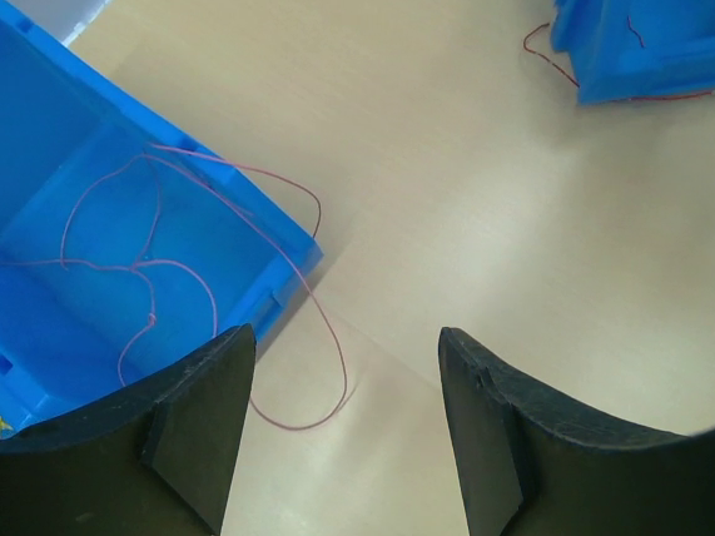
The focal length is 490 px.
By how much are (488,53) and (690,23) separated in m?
0.146

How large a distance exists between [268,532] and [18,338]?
18.5 centimetres

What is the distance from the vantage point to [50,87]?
34.1 cm

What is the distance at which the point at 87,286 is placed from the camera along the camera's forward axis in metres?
0.358

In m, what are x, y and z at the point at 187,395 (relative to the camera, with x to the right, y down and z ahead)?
(-0.034, 0.025, 0.097)

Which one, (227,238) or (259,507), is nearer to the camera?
(259,507)

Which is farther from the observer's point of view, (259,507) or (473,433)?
(259,507)

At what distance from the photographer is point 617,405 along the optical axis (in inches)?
11.80

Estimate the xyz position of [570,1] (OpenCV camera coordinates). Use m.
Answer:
(0.140, -0.174, 0.321)

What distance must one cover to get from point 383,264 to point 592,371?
152 millimetres

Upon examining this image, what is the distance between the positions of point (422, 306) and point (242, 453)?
15.4cm

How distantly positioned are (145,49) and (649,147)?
0.398 metres

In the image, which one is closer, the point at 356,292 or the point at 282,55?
the point at 356,292

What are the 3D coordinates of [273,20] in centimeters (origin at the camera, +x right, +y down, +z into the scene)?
(-6.8, -20.1, 40.3)

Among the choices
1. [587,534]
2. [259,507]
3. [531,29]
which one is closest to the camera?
[587,534]

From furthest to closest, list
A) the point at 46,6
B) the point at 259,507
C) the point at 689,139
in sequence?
the point at 46,6, the point at 689,139, the point at 259,507

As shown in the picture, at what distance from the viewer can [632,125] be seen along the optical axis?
346 mm

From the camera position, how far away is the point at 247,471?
0.315 meters

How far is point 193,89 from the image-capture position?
39.5cm

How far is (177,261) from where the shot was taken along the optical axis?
355 millimetres

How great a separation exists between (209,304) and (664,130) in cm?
34.3

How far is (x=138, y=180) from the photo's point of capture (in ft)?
1.232

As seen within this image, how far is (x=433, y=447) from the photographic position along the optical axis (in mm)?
306
